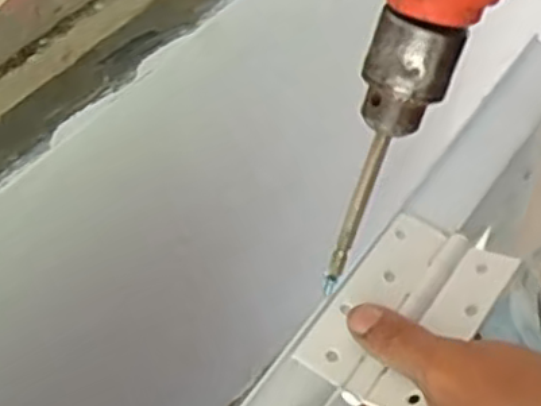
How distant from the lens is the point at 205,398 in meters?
1.159

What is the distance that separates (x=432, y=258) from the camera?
43.4cm

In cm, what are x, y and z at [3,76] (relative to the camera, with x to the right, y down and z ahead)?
(-14.2, -6.8, 42.9)

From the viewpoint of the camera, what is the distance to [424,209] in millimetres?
450

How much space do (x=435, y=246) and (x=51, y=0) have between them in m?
0.247

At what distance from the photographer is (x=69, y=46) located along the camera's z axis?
1.434 feet

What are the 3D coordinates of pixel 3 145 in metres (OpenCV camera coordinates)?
(-0.143, -0.031, 0.431)

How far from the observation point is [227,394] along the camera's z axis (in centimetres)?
117.8

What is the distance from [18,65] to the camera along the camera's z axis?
43.3cm

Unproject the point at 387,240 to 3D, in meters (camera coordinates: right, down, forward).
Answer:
(0.063, 0.020, 0.444)

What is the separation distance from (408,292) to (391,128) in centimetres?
13.6

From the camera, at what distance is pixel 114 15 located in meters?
0.449

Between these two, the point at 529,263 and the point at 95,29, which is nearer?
the point at 95,29

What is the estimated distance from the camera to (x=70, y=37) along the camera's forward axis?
442 mm

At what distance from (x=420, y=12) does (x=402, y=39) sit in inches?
0.53

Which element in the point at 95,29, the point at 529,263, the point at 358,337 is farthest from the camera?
the point at 529,263

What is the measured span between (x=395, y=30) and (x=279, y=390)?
192mm

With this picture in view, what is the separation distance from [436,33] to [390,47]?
0.017m

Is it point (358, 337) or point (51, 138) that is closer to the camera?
point (358, 337)

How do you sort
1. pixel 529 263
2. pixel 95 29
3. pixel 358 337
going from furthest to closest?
pixel 529 263, pixel 95 29, pixel 358 337

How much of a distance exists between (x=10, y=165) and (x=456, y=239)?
9.68 inches

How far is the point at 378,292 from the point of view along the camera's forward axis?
1.402ft

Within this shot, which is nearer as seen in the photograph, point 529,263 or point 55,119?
point 55,119
